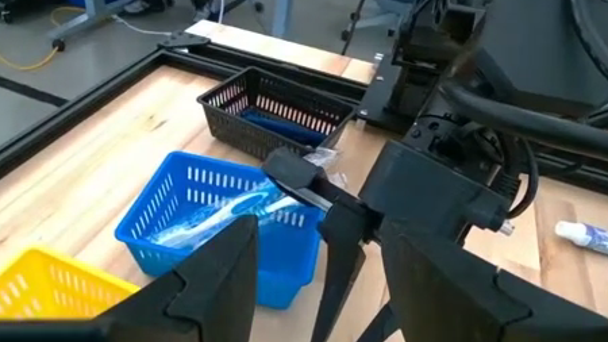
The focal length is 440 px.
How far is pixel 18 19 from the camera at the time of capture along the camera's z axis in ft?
8.232

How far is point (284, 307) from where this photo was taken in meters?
0.352

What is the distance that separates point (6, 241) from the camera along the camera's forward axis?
0.371 metres

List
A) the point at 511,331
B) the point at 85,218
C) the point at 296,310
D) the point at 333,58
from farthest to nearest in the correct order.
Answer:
the point at 333,58 > the point at 85,218 > the point at 296,310 > the point at 511,331

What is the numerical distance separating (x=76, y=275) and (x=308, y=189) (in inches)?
7.00

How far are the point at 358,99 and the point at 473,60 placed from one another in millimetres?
442

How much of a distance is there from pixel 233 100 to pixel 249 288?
0.475 meters

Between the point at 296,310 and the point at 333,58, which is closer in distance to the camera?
the point at 296,310

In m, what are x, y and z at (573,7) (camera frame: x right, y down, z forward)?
(0.109, -0.066, 0.180)

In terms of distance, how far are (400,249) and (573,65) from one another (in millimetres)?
138

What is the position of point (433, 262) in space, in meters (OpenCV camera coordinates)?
(0.023, 0.016, 0.078)

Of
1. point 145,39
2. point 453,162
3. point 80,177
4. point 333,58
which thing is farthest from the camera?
point 145,39

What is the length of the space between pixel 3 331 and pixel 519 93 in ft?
0.637

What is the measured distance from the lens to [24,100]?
1.921 meters

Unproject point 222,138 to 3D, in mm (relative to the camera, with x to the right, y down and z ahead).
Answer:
(-97, -39, 513)

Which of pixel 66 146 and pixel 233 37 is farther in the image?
pixel 233 37

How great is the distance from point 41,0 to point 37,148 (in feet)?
9.129

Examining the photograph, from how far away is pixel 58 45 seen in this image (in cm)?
232.8

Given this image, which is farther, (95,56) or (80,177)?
(95,56)

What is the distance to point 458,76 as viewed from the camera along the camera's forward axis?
216mm

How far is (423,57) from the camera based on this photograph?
511 millimetres

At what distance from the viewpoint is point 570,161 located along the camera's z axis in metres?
0.567

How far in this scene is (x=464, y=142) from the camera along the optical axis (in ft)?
0.805
